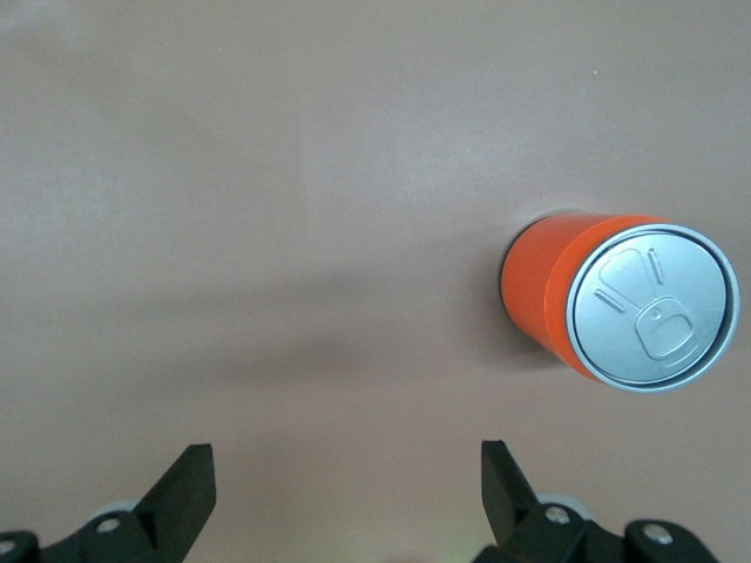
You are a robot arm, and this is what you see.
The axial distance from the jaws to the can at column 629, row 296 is 0.269 metres.
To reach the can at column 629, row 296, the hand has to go right.
